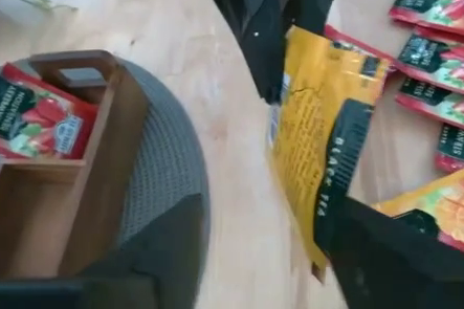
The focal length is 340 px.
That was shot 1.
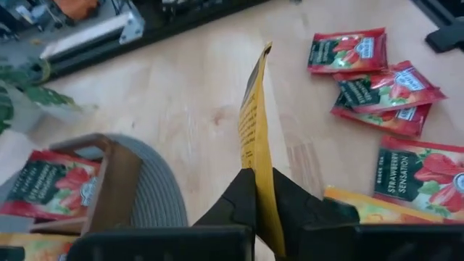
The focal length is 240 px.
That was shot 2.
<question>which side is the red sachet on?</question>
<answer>Right</answer>
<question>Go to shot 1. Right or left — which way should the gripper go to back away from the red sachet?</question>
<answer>Right</answer>
